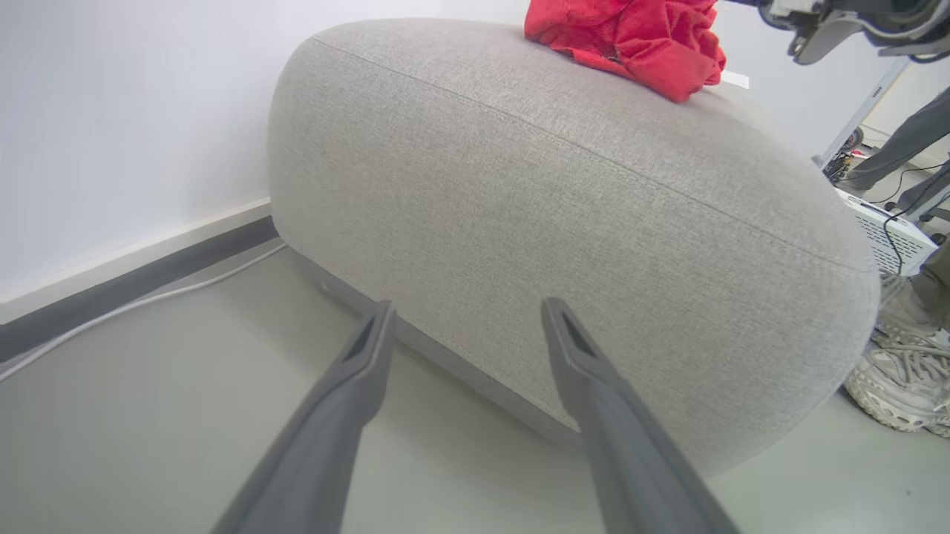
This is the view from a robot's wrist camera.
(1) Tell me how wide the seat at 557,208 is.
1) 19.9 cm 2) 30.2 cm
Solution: 2) 30.2 cm
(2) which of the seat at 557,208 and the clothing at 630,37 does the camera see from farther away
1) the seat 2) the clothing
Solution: 2) the clothing
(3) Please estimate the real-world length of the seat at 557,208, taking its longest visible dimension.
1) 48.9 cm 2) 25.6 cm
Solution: 1) 48.9 cm
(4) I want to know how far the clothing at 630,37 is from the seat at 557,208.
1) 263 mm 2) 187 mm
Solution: 2) 187 mm
